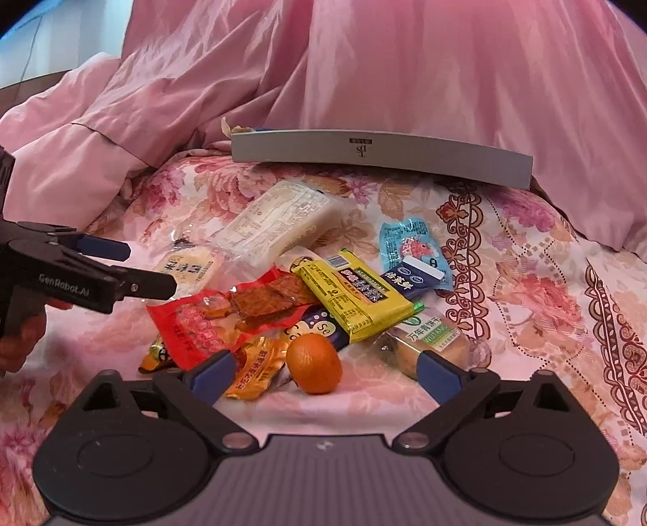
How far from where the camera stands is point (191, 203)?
381 millimetres

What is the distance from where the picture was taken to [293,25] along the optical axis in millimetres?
438

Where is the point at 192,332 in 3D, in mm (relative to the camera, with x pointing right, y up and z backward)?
(-91, -35, -188)

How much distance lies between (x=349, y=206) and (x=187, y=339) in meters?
0.217

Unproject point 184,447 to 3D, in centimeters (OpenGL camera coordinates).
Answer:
(-2.9, -3.4, -5.0)

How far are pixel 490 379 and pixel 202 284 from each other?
21.5 cm

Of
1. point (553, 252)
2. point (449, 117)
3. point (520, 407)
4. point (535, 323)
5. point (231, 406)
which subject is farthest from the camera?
point (449, 117)

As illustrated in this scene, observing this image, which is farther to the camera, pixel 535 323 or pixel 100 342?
pixel 535 323

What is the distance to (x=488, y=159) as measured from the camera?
24.1 centimetres

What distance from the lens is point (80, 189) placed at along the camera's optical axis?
0.294 meters

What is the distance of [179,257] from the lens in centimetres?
25.5

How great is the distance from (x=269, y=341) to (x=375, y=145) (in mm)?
209

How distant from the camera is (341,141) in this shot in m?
0.281

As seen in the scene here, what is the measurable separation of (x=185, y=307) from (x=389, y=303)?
147 millimetres

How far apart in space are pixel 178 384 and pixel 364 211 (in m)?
0.276

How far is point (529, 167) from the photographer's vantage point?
0.751 ft

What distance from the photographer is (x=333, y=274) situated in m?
0.237

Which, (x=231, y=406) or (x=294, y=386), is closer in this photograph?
(x=231, y=406)

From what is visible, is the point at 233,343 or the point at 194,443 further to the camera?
the point at 233,343

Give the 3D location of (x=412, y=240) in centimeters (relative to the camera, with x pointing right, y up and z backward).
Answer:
(8.3, 4.0, -28.1)

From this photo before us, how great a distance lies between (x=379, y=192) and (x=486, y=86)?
1.223 ft

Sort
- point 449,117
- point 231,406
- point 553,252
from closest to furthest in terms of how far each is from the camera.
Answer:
point 231,406, point 553,252, point 449,117

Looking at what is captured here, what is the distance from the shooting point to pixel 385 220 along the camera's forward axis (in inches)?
12.27
